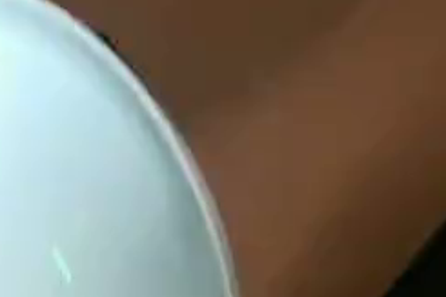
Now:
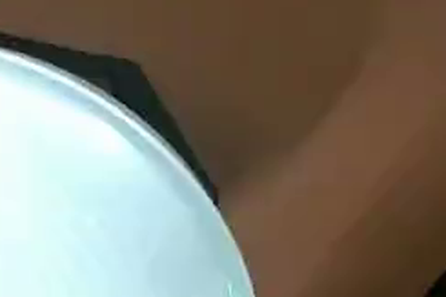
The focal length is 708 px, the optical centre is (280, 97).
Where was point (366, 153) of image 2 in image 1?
[340, 126]
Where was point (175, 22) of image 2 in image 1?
out of view
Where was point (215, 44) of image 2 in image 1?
[187, 15]
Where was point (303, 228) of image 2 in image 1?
[281, 201]
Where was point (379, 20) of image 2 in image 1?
out of view
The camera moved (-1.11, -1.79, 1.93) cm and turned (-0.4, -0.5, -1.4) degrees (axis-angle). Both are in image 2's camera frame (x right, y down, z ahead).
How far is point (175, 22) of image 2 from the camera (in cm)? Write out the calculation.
In image 1: out of view, so can't triangulate
Depth by eye ≈ 28.5 cm
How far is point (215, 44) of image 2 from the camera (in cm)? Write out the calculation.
In image 1: (187, 15)
Lens distortion: small
With the camera's turn undone = (187, 15) rotated by (0.4, 0.5, 1.4) degrees = (195, 8)
Disparity in y = 8 - 44 = -36 px
Pixels from centre = 8 - 97 = -89 px
Depth = (focal length * move down - pixels from centre * move ahead) / disparity = (708 * (-1.79) - (-89) * 1.93) / (-36) = (-1267.32 - (-171.77)) / (-36) = -1095.55 / (-36) = 30.4 cm
